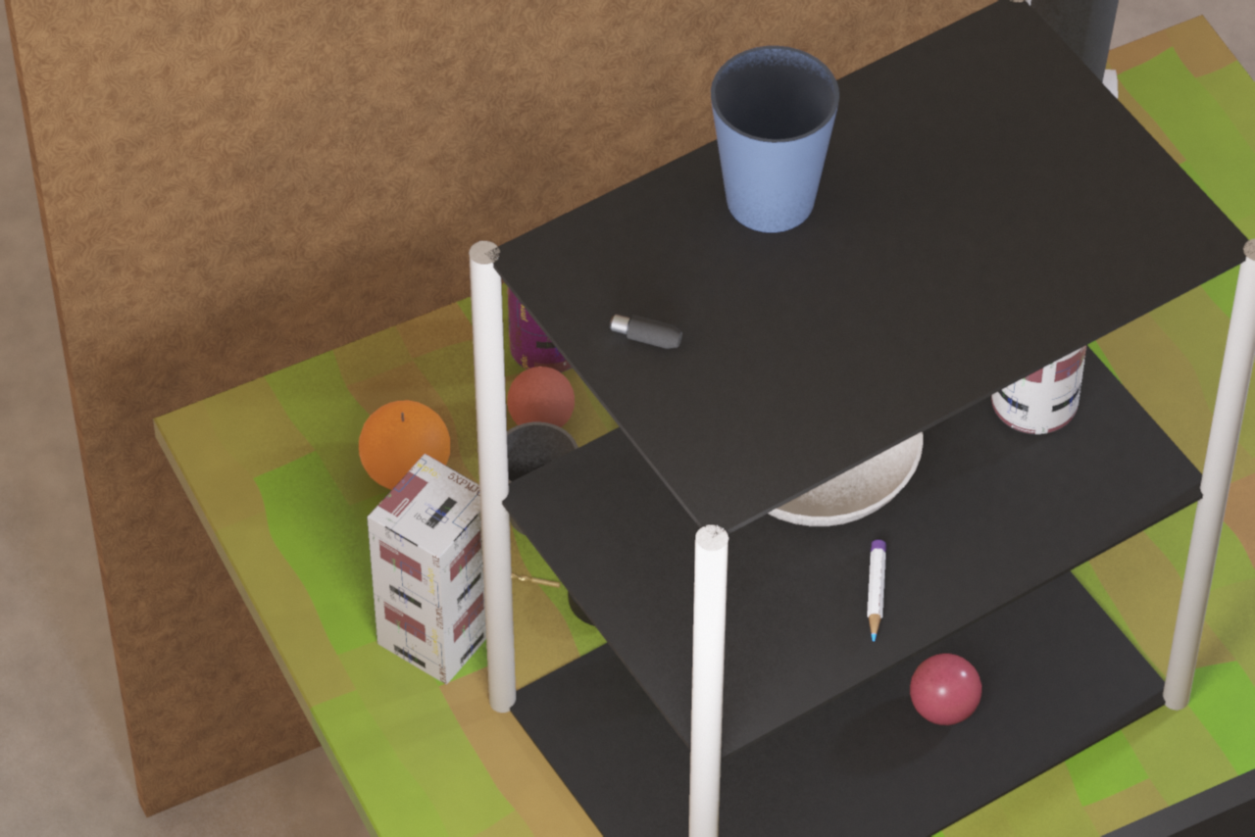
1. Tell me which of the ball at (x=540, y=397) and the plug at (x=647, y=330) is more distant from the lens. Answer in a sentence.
The ball is the more distant one.
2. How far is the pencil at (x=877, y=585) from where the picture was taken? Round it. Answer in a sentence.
I'd estimate 3.2 metres.
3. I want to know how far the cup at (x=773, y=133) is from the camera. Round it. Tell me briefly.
About 3.1 metres.
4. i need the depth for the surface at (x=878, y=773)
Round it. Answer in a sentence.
It's roughly 3.5 metres from the lens.
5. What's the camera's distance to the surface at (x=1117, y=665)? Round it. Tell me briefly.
Depth: 3.5 metres.
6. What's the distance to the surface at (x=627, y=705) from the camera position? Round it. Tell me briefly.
3.5 metres or so.
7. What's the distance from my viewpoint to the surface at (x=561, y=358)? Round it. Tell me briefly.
About 3.7 metres from the camera.
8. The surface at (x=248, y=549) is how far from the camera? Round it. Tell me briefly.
Depth: 3.6 metres.
